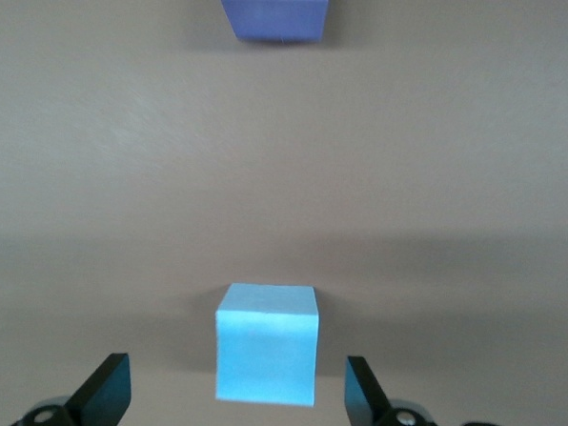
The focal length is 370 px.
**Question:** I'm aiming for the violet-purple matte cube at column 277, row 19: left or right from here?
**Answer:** right

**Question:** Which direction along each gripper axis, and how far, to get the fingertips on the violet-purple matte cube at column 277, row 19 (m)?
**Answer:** 0.019 right; 0.176 up; 0.072 forward

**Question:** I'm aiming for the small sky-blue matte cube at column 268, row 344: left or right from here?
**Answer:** right

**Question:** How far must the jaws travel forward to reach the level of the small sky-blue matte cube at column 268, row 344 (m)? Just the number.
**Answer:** 0.050

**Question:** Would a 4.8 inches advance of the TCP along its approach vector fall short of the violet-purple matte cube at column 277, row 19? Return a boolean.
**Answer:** false

